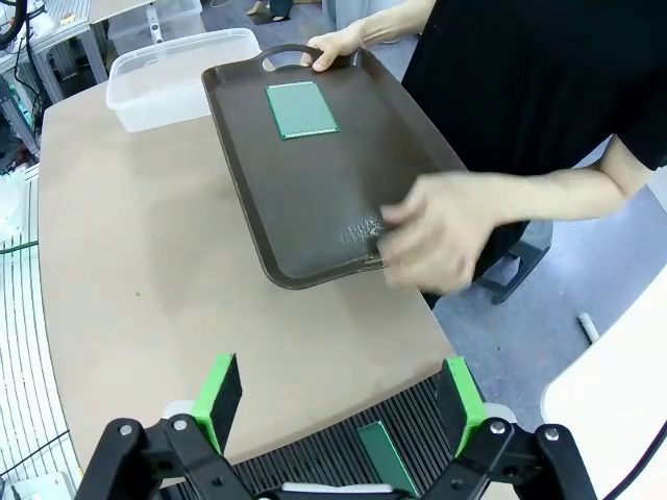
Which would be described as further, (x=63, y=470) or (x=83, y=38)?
(x=83, y=38)

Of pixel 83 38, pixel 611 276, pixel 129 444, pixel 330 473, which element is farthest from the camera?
pixel 611 276

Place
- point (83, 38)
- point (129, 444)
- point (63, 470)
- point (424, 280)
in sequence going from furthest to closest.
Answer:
point (83, 38), point (63, 470), point (424, 280), point (129, 444)

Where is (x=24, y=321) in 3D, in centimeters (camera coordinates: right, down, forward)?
(-66.9, 12.9, 60.1)

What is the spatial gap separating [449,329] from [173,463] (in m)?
1.545

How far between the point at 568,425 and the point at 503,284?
1141mm

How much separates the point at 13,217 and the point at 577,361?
1.290m

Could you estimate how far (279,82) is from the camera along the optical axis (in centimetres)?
52.8

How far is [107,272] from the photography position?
54.2 cm

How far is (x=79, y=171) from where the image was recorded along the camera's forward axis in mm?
624

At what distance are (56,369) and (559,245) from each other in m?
2.125

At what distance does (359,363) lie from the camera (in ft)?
1.723

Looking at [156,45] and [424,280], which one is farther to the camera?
[156,45]

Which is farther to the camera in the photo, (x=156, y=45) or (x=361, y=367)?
(x=156, y=45)

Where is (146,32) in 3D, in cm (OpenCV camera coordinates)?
(-98.3, -120.2, 152.2)

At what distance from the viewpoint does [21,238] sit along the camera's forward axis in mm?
682

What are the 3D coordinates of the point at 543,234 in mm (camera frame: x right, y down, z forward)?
(794, -102, 1261)

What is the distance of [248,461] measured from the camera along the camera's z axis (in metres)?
0.430

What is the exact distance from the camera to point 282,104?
50.0 cm

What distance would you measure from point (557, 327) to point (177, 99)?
177.3cm

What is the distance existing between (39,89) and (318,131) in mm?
2251

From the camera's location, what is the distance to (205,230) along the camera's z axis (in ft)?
1.950

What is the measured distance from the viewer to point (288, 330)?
536mm
